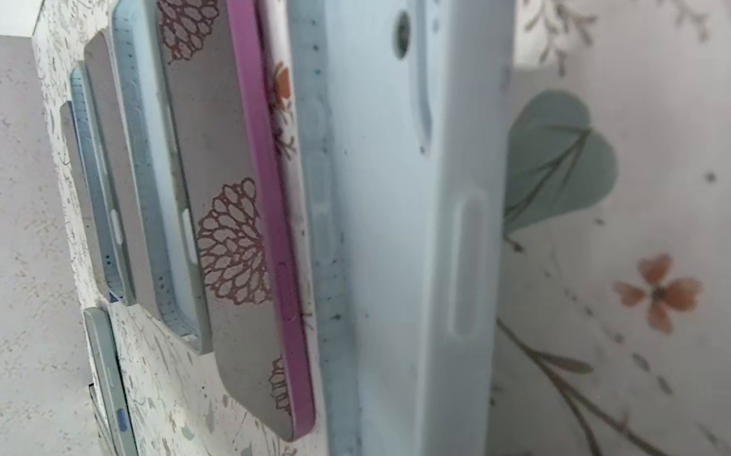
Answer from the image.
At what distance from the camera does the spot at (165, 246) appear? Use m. 0.27 m.
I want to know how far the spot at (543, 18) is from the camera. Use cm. 7 cm.
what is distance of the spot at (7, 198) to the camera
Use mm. 650 mm.
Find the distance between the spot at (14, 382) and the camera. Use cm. 68 cm.
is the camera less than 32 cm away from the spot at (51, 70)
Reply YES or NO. NO.
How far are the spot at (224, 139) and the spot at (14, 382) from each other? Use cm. 70 cm.
